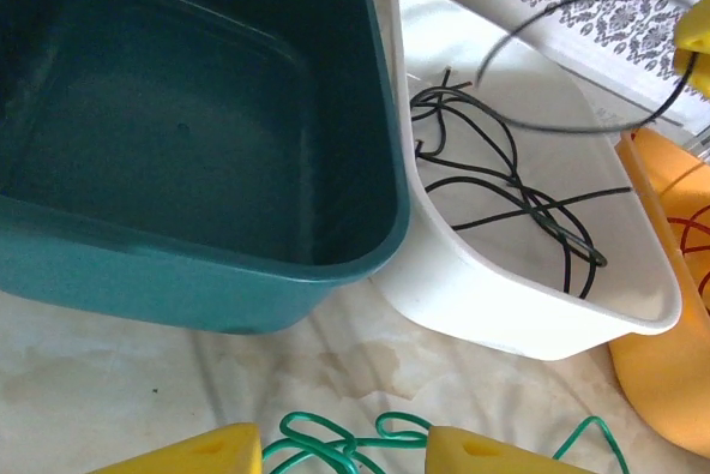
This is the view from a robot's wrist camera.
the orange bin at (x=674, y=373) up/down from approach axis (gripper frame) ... 0.080 metres down.
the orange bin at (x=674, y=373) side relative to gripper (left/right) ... Right.
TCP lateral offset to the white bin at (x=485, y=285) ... 0.055 metres right.
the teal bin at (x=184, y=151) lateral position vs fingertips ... 0.077 metres left.
